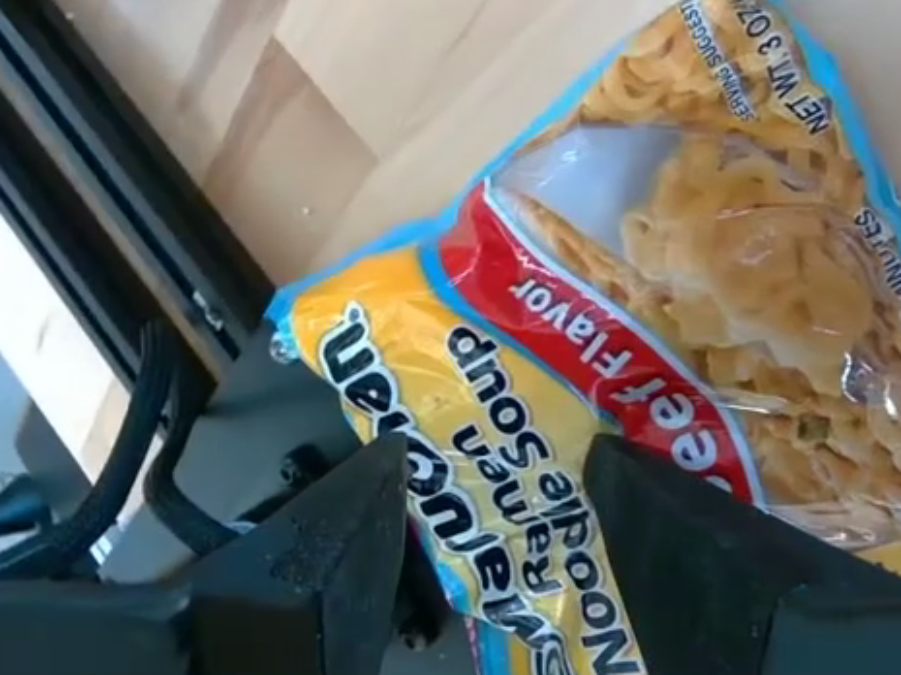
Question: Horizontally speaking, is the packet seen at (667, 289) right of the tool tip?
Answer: yes

